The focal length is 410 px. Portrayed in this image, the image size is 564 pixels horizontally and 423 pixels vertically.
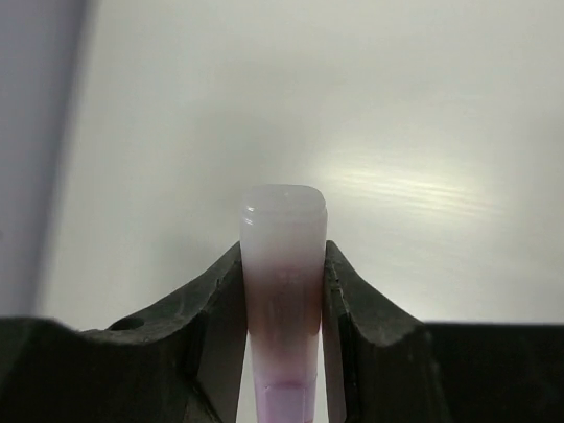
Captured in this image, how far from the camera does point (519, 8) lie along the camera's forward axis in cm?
28.9

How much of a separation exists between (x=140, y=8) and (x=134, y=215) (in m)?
0.298

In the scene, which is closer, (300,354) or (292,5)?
(300,354)

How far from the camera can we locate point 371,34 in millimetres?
363

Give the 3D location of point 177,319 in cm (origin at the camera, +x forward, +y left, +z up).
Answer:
(8.0, 2.0, -2.1)

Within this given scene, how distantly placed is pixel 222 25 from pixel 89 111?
1.005 feet

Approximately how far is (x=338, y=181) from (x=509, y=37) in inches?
7.01

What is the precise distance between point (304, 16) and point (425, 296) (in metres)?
0.295

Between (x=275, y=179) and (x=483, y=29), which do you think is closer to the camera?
(x=483, y=29)

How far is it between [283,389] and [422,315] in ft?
0.740

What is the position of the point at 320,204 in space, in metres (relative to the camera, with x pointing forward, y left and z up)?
(0.111, -0.010, 0.002)

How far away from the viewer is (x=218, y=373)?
8.7cm

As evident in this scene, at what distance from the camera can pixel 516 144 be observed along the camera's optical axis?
28.9cm

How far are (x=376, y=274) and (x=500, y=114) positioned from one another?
162 millimetres

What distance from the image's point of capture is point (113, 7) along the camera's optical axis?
2.079 feet

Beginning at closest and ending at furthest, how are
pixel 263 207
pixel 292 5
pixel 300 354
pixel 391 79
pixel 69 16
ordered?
1. pixel 263 207
2. pixel 300 354
3. pixel 391 79
4. pixel 292 5
5. pixel 69 16

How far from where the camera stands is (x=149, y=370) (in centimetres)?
5.2

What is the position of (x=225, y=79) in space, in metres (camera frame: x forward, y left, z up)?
(0.477, 0.066, 0.154)

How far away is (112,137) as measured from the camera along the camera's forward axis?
2.032 ft

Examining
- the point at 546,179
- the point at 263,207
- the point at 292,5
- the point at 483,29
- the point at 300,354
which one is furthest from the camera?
the point at 292,5

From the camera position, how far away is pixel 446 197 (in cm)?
31.9

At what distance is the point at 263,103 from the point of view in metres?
0.440

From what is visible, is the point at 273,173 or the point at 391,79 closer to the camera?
the point at 391,79
